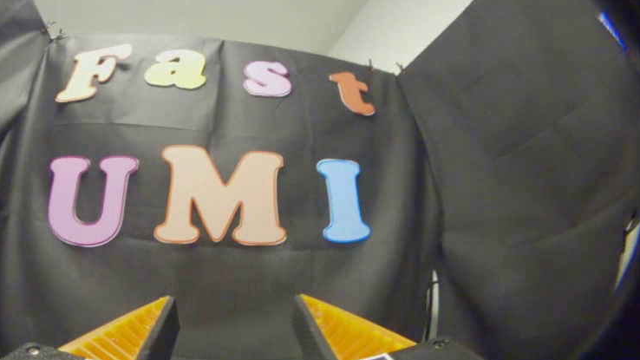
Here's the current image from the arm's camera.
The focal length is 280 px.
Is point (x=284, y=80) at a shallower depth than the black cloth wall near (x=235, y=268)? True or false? false
